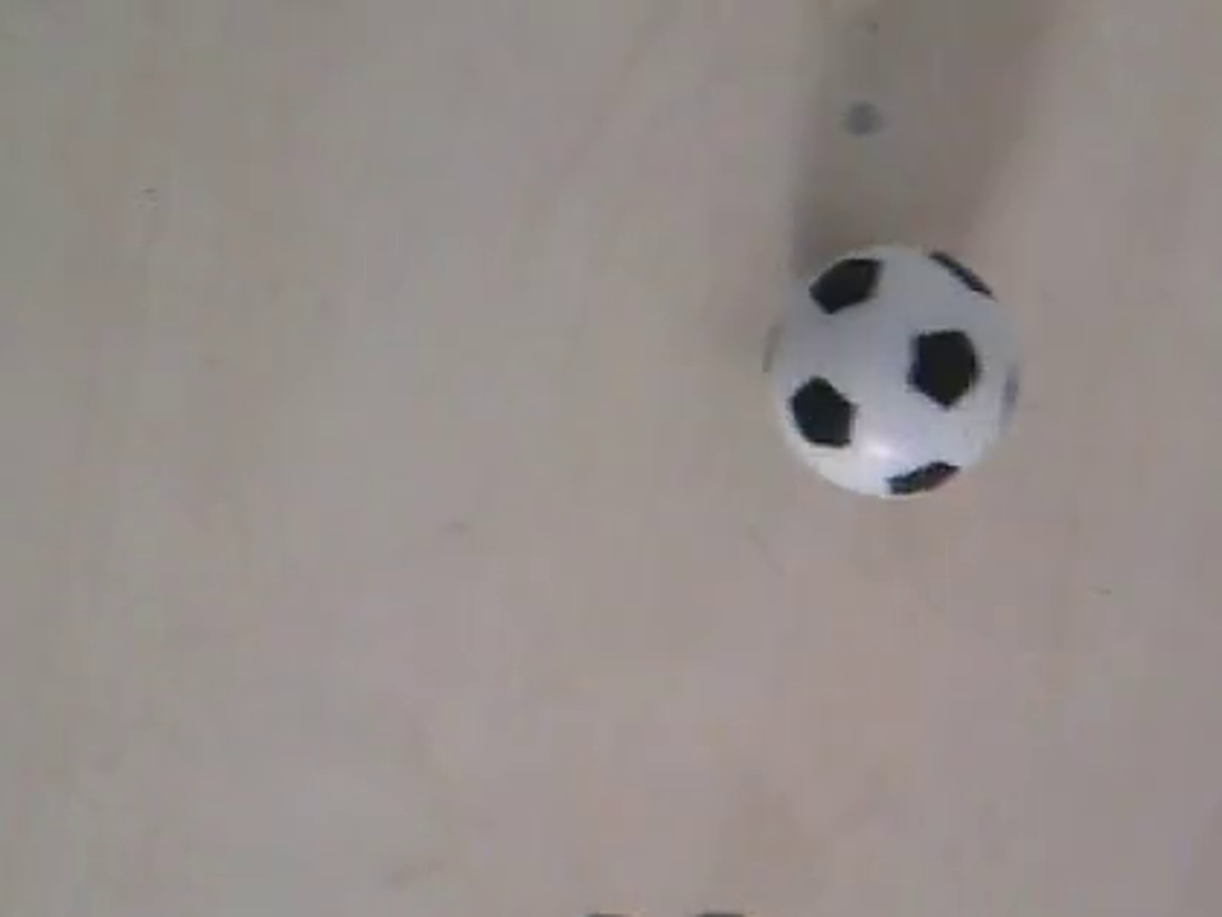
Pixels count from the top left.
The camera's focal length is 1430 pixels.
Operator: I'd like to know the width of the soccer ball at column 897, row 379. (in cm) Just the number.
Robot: 3.2
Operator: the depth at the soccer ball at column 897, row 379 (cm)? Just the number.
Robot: 18.6
